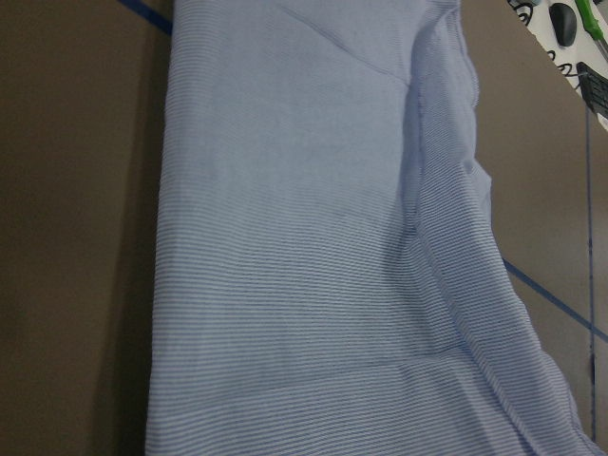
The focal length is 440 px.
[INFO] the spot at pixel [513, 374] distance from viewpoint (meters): 0.316
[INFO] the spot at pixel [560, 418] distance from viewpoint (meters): 0.303
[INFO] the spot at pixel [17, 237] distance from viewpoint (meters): 0.208
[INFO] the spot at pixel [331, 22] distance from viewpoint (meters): 0.377
